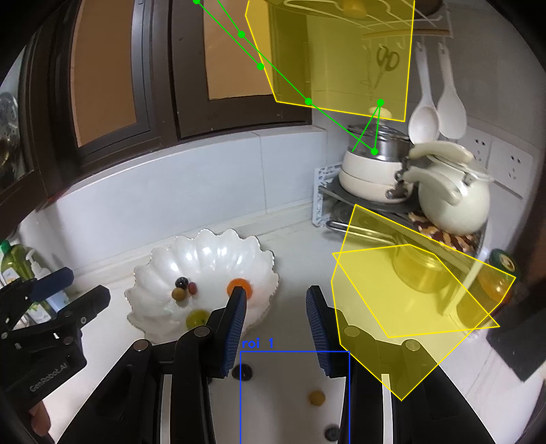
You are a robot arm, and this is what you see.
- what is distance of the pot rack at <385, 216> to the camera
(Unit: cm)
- Roughly 35.7 cm.
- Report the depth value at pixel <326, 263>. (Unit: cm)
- Roughly 44.9 cm.
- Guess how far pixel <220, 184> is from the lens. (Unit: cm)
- Roughly 44.8 cm.
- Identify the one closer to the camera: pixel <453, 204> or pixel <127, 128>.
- Pixel <453, 204>.
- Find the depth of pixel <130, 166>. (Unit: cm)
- Roughly 34.2 cm.
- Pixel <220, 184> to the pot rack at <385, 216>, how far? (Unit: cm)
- Roughly 35.1 cm.
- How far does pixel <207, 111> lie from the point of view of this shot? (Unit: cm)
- Roughly 40.4 cm.
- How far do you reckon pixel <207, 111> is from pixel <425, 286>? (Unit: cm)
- Roughly 59.8 cm.
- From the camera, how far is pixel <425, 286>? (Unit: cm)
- Roughly 33.4 cm.
